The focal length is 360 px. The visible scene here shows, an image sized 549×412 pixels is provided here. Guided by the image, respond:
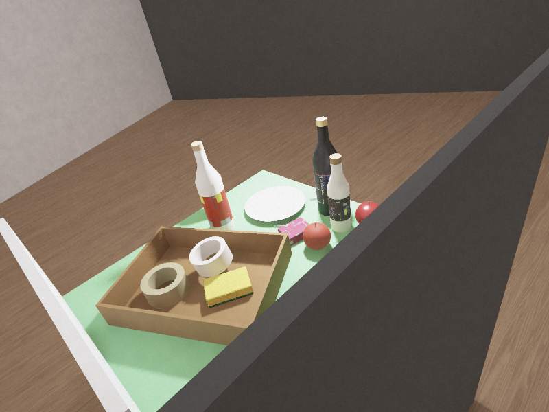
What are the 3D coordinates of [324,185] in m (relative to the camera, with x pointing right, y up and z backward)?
(0.145, 0.061, -1.040)

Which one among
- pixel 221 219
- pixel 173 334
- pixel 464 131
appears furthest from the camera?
pixel 221 219

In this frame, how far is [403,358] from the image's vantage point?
430 mm

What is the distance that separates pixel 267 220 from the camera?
1104 millimetres

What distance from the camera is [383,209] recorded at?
298mm

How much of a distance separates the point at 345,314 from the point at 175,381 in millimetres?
597

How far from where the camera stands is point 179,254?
1067 mm

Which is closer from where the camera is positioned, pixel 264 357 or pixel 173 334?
pixel 264 357

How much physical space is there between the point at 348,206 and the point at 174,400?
0.85 metres

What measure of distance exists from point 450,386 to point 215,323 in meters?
0.52

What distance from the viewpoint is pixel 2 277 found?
7.527ft

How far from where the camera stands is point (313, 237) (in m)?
0.94

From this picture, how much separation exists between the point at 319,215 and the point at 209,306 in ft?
1.45

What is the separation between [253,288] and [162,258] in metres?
0.33

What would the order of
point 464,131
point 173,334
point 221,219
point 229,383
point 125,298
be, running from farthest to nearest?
point 221,219 → point 125,298 → point 173,334 → point 464,131 → point 229,383

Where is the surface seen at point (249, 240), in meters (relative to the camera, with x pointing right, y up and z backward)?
(-0.070, -0.096, -0.993)

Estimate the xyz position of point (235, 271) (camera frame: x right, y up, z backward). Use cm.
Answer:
(-10.0, -16.9, -92.2)

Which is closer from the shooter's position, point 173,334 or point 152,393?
point 152,393

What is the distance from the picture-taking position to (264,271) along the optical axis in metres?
0.95

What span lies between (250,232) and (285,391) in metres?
0.74

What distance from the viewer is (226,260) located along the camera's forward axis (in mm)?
927

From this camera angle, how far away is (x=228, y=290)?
87.1 centimetres

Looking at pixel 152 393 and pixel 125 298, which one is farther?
pixel 125 298
